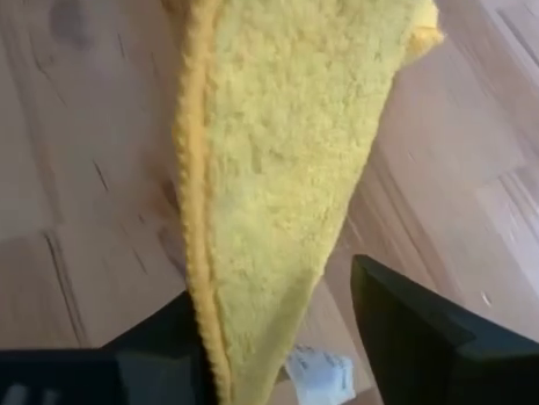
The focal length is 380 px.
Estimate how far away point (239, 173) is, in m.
0.068
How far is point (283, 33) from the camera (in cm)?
6.7
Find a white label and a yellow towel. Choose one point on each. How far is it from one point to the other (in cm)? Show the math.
White label: pixel (320, 369), depth: about 14.1 cm
Yellow towel: pixel (295, 58), depth: about 6.9 cm
Offset across the image: about 9.0 cm
Depth offset = 14.1 - 6.9 = 7.2 cm
Straight-line distance = sqrt(offset across the image^2 + depth offset^2) = sqrt(9.0^2 + 7.2^2) = 11.5 cm
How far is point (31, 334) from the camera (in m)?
0.131
